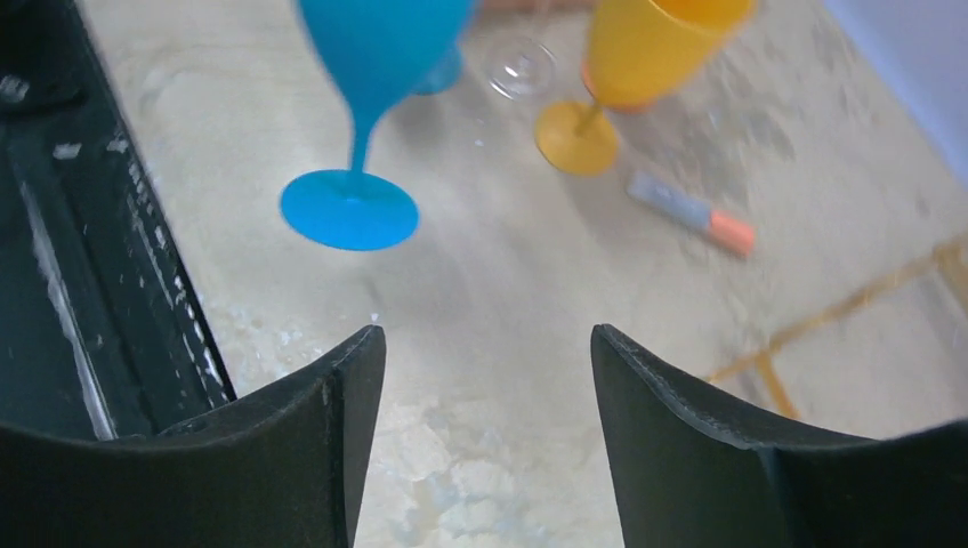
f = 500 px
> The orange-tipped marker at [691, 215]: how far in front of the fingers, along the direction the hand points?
217 mm.
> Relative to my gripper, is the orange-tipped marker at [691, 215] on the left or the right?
Right.
